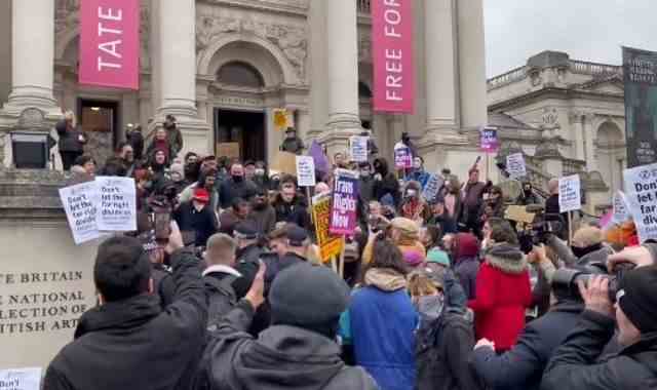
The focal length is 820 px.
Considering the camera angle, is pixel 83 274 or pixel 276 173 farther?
pixel 276 173

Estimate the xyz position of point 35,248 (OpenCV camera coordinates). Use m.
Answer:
(-2.32, 0.43, 6.49)

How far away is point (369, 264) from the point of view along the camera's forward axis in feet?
17.7

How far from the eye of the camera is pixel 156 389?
3.28 metres

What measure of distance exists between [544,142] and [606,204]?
40.7ft

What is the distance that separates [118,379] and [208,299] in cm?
158

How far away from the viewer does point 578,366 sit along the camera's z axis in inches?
131

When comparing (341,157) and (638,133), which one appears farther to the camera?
(638,133)

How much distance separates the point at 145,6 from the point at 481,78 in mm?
10777

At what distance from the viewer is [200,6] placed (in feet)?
80.3

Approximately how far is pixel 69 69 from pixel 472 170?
1220 cm

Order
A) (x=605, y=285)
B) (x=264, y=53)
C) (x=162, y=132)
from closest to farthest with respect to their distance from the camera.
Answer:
1. (x=605, y=285)
2. (x=162, y=132)
3. (x=264, y=53)

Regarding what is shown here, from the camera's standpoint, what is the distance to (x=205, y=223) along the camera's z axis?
1046 cm

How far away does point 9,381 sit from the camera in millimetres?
4664

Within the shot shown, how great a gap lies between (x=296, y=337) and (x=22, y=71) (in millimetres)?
17605

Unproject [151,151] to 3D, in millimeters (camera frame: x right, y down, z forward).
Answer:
(-3224, -794, 14922)

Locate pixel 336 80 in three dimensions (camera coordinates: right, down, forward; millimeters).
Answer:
(216, -3214, 23016)

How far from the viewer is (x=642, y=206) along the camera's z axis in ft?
18.9

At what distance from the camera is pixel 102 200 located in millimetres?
6320

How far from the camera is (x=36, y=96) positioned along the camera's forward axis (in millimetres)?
18641

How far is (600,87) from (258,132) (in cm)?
2696

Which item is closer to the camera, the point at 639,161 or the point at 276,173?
the point at 276,173

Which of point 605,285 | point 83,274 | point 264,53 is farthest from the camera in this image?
point 264,53
